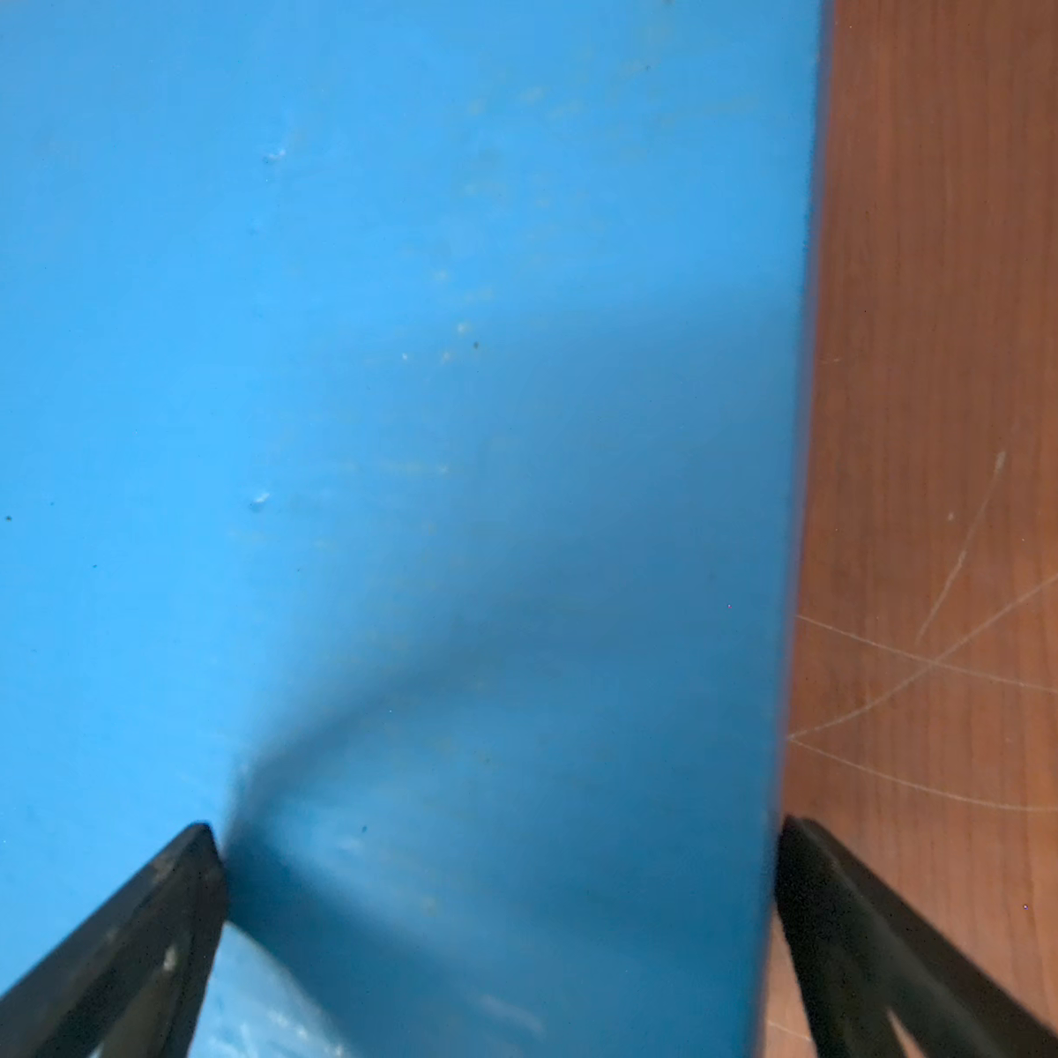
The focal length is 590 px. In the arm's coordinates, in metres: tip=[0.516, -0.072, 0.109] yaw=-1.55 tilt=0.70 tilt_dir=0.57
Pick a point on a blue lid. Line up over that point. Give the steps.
Blue lid: pixel (285, 413)
Spot straight below the gripper: (515, 861)
Error right in the image ~ -0.034 m
Error up in the image ~ 0.068 m
Image right, in the arm's axes = (cos(yaw), sin(yaw)) = (cos(-1.55), sin(-1.55)) = (0.021, -1.000)
Image up, in the arm's axes = (-sin(yaw), cos(yaw)) = (1.000, 0.021)
Move = error right * image right + error up * image up = -0.034 * (0.021, -1.000) + 0.068 * (1.000, 0.021) = (0.067, 0.035) m
New position = tip + move = (0.516, -0.072) + (0.067, 0.035) = (0.583, -0.037) m
Distance to move = sqrt(0.067**2 + 0.035**2) = 0.076 m
Lined up before moving (within 0.02 m)? 0.076 >= 0.02, so no
